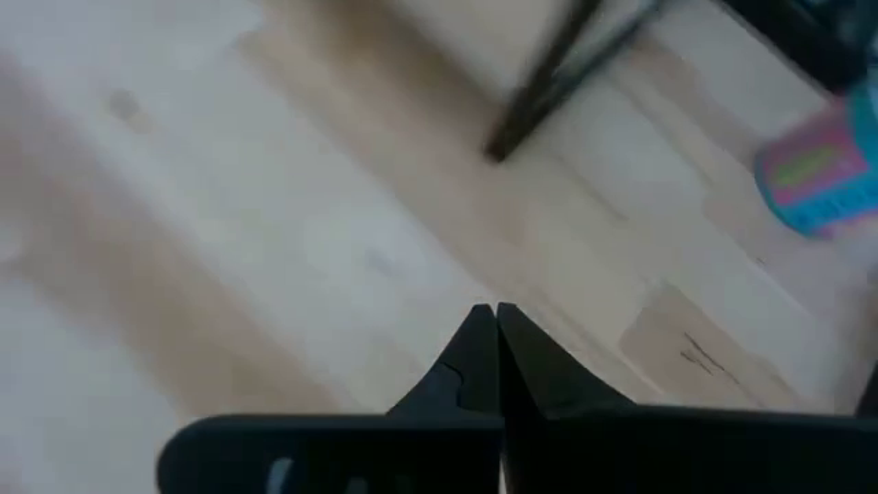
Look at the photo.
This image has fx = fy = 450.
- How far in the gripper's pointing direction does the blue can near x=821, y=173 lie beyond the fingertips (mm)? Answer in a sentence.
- The axial distance from the jaws to the blue can near x=821, y=173 is 102 mm.
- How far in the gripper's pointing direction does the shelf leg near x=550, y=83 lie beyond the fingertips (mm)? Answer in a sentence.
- The axial distance from the jaws to the shelf leg near x=550, y=83 is 110 mm.
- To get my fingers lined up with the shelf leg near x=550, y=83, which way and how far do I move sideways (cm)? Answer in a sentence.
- The left/right gap between the gripper fingers and the shelf leg near x=550, y=83 measures 3.6 cm right.
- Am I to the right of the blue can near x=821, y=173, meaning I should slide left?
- Nope
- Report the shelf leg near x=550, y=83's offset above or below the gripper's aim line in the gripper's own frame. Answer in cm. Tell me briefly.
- It's 5.5 cm up.
